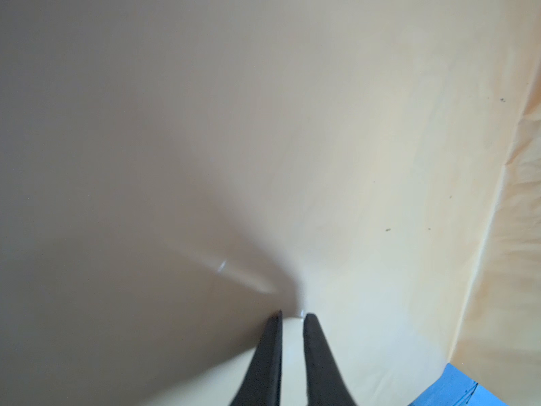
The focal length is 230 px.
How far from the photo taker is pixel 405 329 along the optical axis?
169 millimetres

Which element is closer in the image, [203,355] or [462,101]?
[203,355]

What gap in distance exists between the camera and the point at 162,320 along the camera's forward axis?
2.85 inches

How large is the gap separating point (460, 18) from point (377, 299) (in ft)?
0.45

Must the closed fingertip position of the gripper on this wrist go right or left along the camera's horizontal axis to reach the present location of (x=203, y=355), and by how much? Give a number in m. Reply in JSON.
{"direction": "left", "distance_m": 0.030}

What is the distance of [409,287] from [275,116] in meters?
0.15

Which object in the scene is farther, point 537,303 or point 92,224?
point 537,303

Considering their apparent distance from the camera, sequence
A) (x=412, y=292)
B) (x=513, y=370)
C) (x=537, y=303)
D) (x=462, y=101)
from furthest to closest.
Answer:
(x=513, y=370), (x=537, y=303), (x=412, y=292), (x=462, y=101)

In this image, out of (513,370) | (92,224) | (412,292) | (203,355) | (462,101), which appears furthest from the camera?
(513,370)

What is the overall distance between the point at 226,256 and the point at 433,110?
0.366 feet

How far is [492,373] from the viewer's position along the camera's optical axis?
23.3cm

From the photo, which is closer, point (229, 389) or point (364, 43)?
point (364, 43)

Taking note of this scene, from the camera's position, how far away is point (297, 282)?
0.10m

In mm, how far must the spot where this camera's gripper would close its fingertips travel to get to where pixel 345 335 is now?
55

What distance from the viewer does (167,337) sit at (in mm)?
75

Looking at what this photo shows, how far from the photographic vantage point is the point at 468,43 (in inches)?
4.01

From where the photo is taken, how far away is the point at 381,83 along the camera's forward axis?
8.3 centimetres

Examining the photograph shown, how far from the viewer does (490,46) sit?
4.42 inches

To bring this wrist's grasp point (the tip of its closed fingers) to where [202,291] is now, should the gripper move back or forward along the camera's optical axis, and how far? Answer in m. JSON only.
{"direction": "back", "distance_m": 0.019}

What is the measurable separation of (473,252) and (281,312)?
224 mm

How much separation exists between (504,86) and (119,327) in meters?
0.23

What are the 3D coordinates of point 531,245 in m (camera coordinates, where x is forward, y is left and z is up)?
(0.195, -0.244, -0.037)

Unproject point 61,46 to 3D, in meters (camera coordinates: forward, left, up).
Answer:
(0.046, 0.040, 0.028)

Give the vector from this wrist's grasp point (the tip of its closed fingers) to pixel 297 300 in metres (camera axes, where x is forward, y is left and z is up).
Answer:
(0.006, -0.006, 0.010)

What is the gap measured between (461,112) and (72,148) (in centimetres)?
16.4

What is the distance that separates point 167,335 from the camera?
0.07 meters

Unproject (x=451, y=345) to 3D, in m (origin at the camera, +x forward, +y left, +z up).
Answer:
(0.261, -0.218, -0.161)
